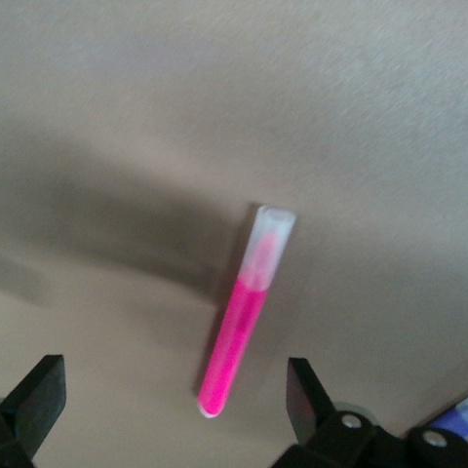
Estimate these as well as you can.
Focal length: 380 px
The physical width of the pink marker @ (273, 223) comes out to 1.6 cm.
